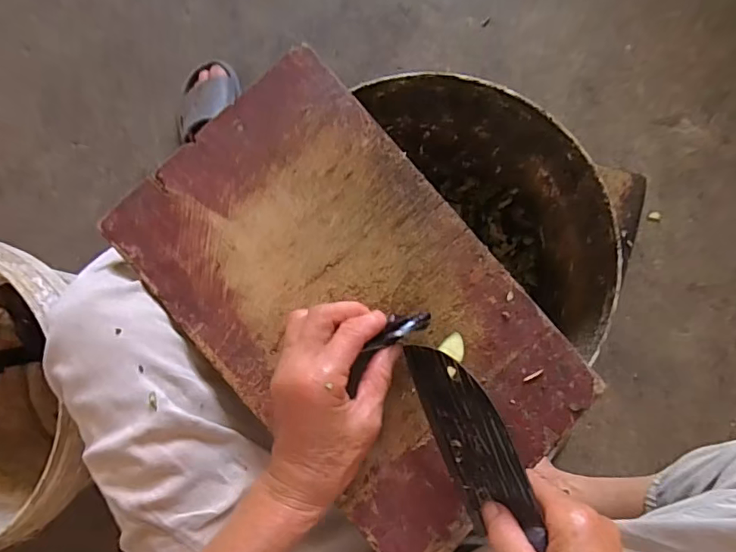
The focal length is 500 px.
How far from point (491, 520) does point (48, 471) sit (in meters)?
0.365

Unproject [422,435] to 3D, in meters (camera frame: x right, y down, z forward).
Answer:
(0.041, 0.121, 0.367)

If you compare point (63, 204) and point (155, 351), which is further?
point (63, 204)

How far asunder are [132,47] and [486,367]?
0.758 metres

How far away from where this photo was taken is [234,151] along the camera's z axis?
0.401 meters

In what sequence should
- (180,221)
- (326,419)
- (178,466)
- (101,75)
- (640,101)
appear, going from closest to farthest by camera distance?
1. (326,419)
2. (178,466)
3. (180,221)
4. (640,101)
5. (101,75)

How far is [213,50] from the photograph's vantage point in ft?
2.660

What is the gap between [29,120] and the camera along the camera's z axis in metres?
0.795

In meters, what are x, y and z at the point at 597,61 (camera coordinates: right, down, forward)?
(0.327, -0.299, 0.753)

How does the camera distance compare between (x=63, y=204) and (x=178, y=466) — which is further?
(x=63, y=204)

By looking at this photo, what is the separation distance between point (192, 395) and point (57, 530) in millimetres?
589

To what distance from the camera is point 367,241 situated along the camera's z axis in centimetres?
38.8

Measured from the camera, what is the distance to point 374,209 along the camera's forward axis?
1.278ft

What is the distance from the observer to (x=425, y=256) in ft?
1.255

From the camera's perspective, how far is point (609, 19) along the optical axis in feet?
2.479

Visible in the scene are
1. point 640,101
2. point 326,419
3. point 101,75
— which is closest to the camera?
point 326,419

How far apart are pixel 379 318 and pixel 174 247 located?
0.573 ft

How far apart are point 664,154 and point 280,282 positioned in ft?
2.036

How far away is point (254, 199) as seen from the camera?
39.7 centimetres

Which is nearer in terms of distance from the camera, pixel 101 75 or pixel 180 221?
pixel 180 221

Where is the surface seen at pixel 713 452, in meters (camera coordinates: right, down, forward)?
(0.298, 0.153, 0.415)

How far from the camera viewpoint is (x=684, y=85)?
0.737 m

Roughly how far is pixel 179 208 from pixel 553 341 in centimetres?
30.1
